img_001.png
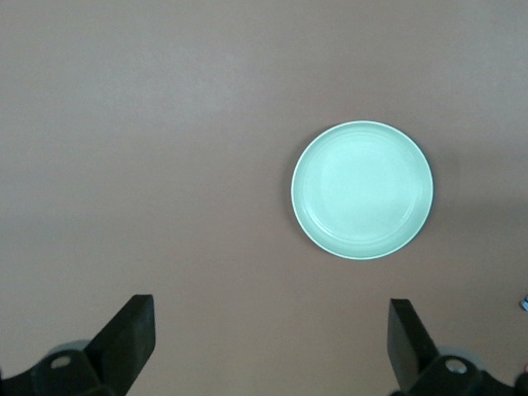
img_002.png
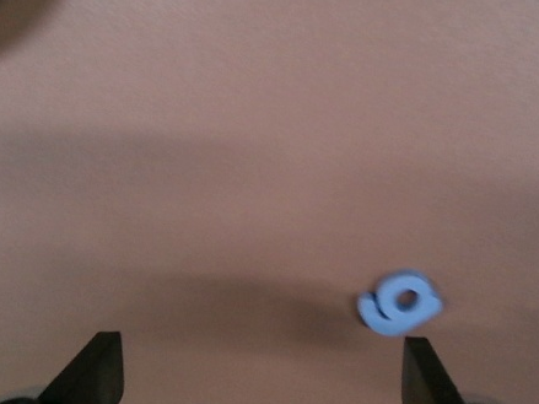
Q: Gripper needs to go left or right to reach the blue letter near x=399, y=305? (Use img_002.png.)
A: Right
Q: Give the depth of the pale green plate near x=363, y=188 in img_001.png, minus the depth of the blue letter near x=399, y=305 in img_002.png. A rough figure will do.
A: 368 millimetres
